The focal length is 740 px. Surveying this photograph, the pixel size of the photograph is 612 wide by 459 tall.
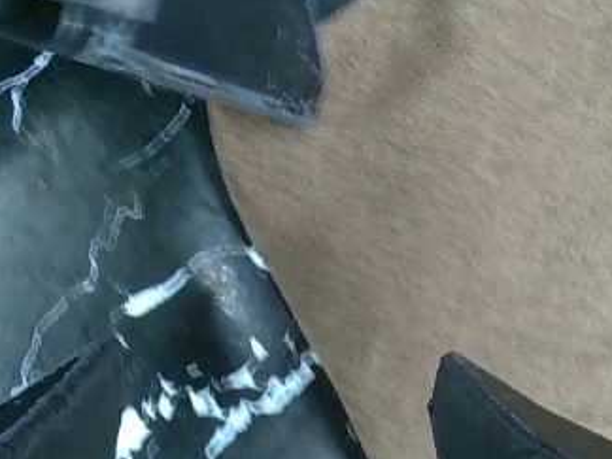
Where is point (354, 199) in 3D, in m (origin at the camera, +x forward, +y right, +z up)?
(0.208, 0.013, 0.008)

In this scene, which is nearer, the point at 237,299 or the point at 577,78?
the point at 237,299

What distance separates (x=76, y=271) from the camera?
192 mm

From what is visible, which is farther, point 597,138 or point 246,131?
point 597,138

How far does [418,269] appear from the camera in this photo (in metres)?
0.212

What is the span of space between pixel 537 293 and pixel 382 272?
0.048 m

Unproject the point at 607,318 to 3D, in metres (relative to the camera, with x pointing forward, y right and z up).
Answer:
(0.225, 0.091, -0.027)

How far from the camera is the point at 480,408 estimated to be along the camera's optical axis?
0.114 meters

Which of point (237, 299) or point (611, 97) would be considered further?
point (611, 97)

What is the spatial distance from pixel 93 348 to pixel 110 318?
0.160ft

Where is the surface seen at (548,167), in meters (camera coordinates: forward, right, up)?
(0.221, 0.071, 0.018)

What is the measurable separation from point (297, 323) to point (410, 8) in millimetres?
94

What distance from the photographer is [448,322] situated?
0.214 meters

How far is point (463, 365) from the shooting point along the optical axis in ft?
0.439

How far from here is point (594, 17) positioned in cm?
22.3

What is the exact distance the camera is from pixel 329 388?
8.14 inches

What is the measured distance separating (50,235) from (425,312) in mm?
106

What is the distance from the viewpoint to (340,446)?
20.7 centimetres

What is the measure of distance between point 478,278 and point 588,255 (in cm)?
3.6

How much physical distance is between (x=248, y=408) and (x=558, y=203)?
0.356ft

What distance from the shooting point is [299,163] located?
20.5cm
